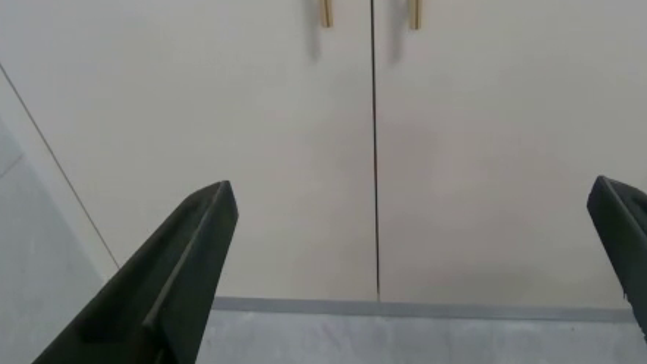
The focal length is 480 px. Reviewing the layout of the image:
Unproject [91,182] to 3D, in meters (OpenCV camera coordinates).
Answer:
(-0.296, 0.003, 0.650)

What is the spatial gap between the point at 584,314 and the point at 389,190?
0.468 meters

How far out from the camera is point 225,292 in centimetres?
75.9

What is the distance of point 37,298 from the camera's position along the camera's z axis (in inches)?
25.61

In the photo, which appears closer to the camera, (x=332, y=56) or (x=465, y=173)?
(x=332, y=56)

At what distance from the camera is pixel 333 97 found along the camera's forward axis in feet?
1.704

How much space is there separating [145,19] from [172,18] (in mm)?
27

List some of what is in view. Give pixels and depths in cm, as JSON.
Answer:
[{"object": "double cabinet doors", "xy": [382, 93], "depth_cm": 50.9}]

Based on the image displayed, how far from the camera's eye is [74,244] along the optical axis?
0.711m

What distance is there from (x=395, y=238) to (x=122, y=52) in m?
0.388

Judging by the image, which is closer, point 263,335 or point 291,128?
point 291,128

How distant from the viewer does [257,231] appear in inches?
26.21

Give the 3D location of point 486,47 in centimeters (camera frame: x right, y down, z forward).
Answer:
(15.9, -13.1, 46.0)

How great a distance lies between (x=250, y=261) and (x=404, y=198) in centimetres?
25.7

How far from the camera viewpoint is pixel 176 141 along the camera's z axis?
588 millimetres

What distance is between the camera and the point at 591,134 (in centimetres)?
50.2

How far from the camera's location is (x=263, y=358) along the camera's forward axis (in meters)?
0.791

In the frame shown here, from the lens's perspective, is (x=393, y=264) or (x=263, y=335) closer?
(x=393, y=264)
